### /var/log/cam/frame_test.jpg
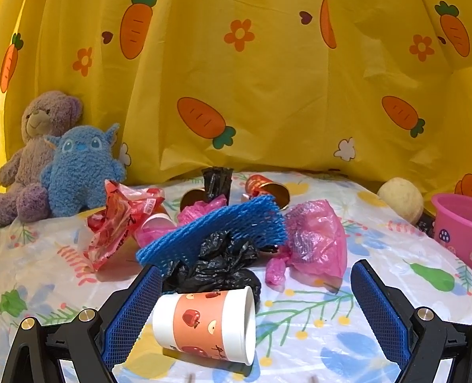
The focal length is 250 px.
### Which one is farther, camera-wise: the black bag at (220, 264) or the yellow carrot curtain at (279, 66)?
The yellow carrot curtain

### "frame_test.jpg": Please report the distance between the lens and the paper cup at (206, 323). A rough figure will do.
~162 mm

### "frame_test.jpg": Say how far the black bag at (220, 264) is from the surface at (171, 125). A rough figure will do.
~404 mm

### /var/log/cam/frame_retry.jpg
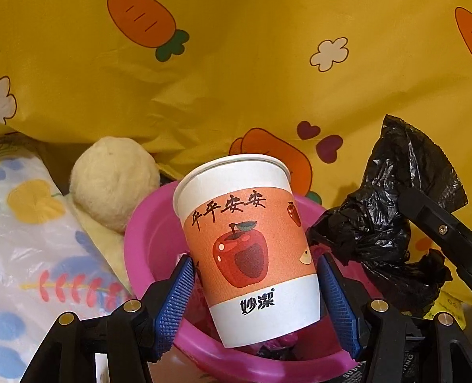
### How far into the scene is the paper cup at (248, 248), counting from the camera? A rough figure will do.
~94 mm

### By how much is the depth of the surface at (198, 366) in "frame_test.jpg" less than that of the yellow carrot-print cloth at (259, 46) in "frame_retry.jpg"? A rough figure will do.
200 mm

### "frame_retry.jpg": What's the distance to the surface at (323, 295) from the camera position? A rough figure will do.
~95 mm

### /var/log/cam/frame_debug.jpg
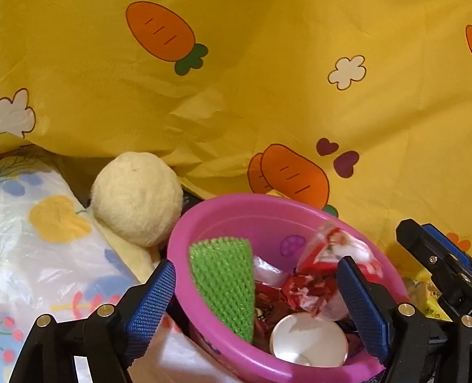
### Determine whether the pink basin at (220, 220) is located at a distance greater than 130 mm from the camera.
Yes

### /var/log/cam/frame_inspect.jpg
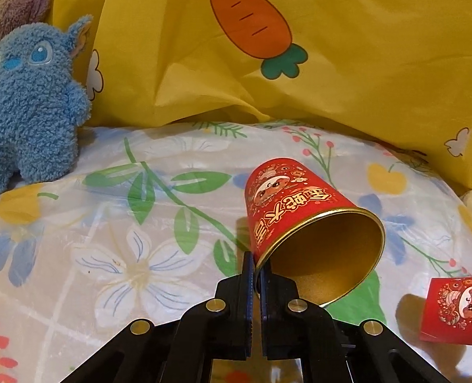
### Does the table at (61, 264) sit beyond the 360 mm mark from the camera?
No

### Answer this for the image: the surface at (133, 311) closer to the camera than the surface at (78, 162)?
Yes

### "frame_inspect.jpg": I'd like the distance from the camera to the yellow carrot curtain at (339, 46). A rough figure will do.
~248 mm

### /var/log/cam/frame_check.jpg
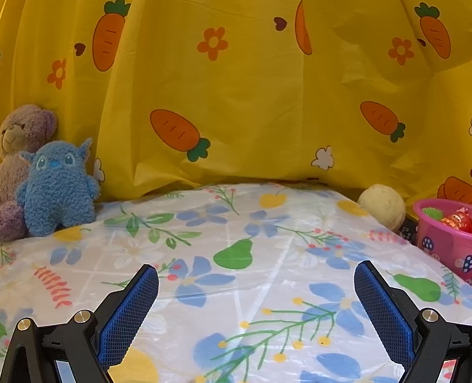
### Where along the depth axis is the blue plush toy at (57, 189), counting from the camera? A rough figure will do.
~382 mm

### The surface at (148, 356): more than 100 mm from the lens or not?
Yes

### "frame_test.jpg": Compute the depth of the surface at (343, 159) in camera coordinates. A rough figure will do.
~542 mm

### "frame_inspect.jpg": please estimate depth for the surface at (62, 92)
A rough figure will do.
~200 mm

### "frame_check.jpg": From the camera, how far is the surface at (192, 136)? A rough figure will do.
~570 mm

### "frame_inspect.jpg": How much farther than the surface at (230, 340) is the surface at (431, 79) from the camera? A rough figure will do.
~141 mm

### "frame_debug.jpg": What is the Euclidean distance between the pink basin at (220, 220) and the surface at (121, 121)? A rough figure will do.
~243 mm

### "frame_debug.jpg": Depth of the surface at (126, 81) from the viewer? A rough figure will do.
~332 mm

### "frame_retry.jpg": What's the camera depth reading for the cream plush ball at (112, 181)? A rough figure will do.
~283 mm

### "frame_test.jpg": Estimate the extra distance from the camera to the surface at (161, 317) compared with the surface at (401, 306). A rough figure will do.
~107 mm

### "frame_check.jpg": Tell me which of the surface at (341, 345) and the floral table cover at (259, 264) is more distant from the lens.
The floral table cover at (259, 264)

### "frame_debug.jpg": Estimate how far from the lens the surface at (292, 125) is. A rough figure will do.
~382 mm

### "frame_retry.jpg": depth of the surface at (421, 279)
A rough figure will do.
~119 mm

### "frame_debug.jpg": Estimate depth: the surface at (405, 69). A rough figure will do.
~264 mm

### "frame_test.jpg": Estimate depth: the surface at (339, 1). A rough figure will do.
~448 mm

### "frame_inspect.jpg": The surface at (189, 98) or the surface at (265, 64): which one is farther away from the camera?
The surface at (265, 64)

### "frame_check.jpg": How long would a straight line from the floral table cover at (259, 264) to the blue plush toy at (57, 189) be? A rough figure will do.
~407 mm

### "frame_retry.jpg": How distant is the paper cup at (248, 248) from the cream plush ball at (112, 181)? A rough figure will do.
~252 mm

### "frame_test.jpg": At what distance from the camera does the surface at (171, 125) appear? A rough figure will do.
~538 mm

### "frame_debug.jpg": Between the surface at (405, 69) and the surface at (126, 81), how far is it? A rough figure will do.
~434 mm

